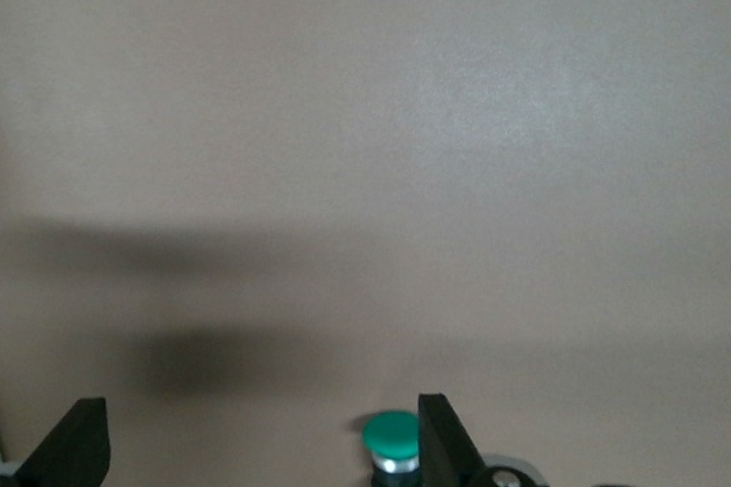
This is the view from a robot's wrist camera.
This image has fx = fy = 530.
TCP to the green-capped button, side/vertical/depth components?
6cm to the right, 8cm down, 12cm forward.
